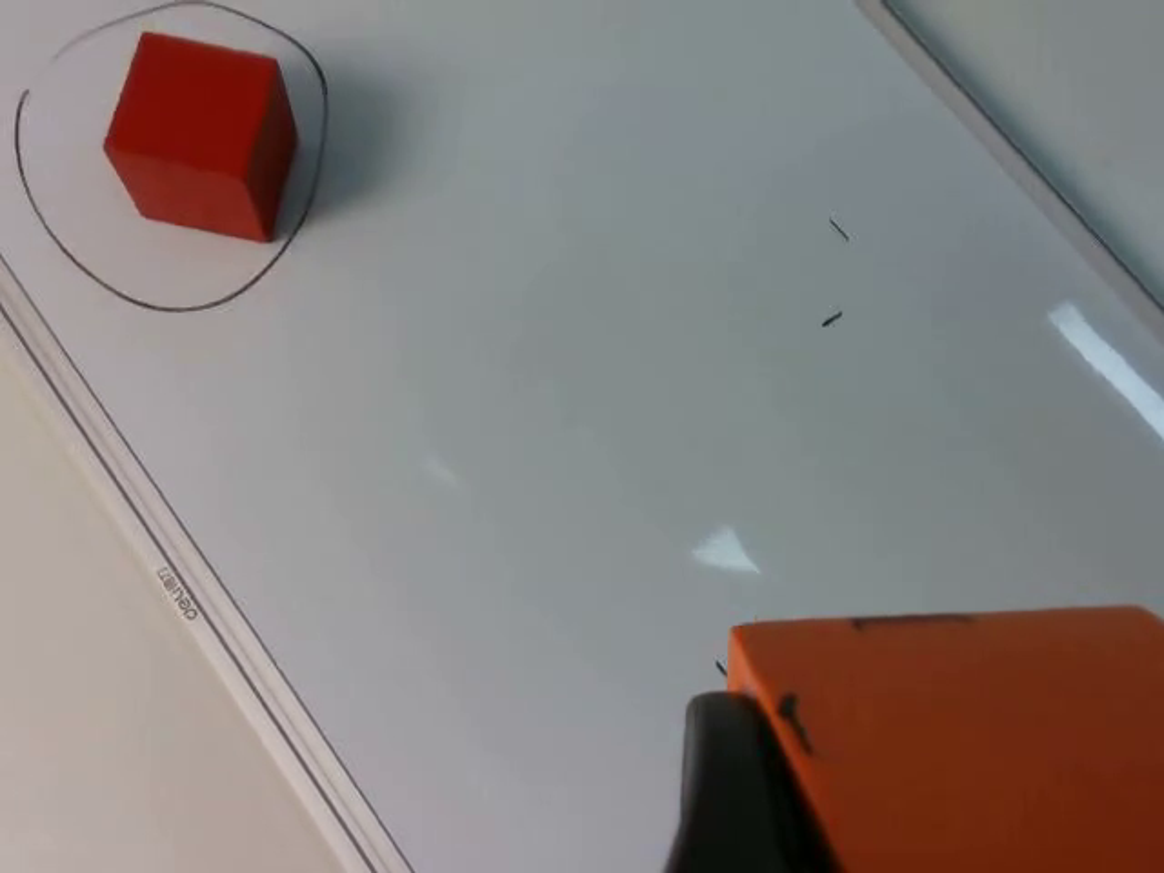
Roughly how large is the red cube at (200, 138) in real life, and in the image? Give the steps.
Actual size ≈ 6.9 cm
Edges: (182, 225), (221, 47)
Size in pixels = √((221 − 182)² + (225 − 47)²) = 182 px
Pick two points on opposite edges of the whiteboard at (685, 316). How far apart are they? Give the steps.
Actual size ≈ 35.9 cm
Edges: (239, 605), (966, 135)
Size in pixels = √((966 − 239)² + (605 − 135)²) = 866 px
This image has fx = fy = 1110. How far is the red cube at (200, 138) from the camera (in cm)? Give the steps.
Distance = focal length × actual size / size in pixels = 1110 × 6.9 / 182 = 42.1 cm
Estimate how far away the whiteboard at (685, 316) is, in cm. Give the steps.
Distance = focal length × actual size / size in pixels = 1110 × 35.9 / 866 = 46.0 cm
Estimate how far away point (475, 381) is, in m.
0.43
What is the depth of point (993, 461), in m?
0.44
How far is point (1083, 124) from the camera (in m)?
0.51
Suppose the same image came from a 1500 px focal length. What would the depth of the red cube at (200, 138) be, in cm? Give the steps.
Distance = focal length × actual size / size in pixels = 1500 × 6.9 / 182 = 56.9 cm
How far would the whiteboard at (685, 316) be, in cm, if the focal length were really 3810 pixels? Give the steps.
Distance = focal length × actual size / size in pixels = 3810 × 35.9 / 866 = 157.9 cm
